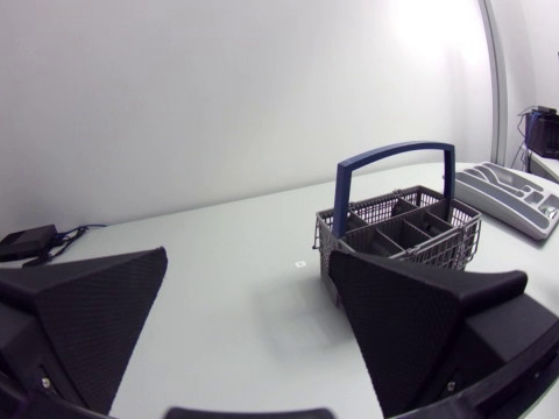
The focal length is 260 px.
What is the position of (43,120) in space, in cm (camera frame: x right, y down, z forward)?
(-70.5, -25.9, 52.3)

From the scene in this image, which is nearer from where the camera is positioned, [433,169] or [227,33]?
[227,33]

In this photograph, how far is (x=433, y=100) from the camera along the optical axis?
0.887 meters

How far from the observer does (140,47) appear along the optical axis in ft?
1.805

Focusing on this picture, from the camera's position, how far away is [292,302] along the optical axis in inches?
15.17

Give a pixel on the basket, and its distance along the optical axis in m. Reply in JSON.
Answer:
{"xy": [400, 228], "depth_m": 0.366}

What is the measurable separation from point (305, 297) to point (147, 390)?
0.264 m

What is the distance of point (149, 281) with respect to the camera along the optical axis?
0.082 metres

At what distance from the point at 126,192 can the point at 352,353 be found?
0.721 m

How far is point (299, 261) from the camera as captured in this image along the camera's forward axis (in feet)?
1.573

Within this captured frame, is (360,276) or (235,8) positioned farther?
(235,8)

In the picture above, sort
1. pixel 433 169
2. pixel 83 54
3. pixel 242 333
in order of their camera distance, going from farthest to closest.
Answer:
pixel 433 169, pixel 83 54, pixel 242 333

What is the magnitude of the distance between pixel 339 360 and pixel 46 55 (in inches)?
39.65

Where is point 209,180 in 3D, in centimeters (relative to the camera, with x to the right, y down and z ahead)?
(-20.8, -8.4, 75.7)

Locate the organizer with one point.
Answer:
(510, 197)

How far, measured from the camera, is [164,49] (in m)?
0.576

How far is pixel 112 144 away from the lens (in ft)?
2.068

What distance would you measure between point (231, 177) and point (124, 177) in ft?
1.071

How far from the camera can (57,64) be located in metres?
0.477
